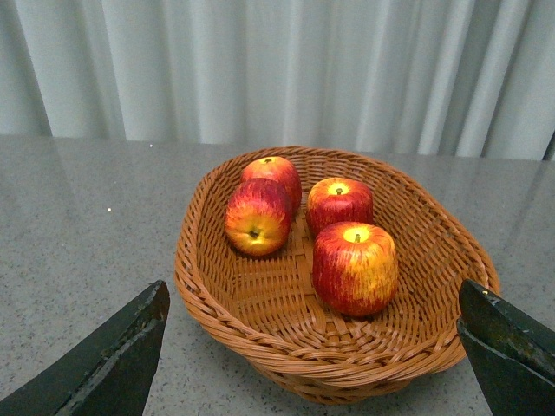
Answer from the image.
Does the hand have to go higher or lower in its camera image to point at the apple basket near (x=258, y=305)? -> down
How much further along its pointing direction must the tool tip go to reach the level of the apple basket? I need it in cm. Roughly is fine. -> approximately 13 cm
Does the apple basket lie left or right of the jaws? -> left
